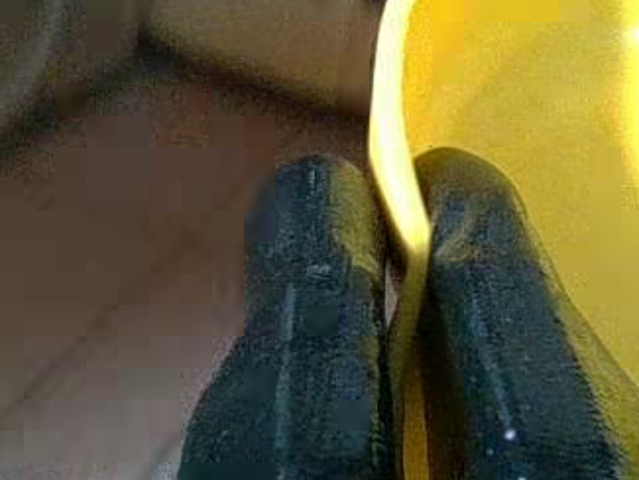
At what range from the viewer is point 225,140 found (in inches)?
12.67

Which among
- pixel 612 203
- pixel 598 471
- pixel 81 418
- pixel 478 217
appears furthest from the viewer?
pixel 81 418

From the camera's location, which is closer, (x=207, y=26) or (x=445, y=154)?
(x=445, y=154)

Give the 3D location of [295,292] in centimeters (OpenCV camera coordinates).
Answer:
(-0.2, 0.4, 6.9)

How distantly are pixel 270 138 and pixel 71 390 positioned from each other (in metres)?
0.15

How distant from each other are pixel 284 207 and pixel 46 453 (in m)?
0.15

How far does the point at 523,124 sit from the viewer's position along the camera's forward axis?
139mm

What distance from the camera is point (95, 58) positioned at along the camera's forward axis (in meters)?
0.29

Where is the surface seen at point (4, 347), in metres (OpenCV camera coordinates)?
(-0.086, 0.029, 0.223)

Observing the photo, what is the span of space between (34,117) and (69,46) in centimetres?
2.8

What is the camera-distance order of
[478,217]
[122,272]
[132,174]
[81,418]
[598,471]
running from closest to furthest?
[598,471] < [478,217] < [81,418] < [122,272] < [132,174]

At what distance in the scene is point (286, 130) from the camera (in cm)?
33.6

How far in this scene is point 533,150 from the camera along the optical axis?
0.14 m

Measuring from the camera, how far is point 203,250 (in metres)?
0.27

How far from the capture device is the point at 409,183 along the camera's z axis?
3.41 inches

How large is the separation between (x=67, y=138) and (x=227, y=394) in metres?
0.26

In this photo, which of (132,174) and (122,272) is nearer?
(122,272)

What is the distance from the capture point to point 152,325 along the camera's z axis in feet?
0.78

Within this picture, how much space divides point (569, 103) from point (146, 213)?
0.17 metres

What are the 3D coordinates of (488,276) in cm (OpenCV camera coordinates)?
(1.5, 0.3, 7.0)

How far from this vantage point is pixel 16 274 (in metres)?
0.24

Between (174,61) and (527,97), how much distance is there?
0.24 meters

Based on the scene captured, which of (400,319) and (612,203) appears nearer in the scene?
(400,319)
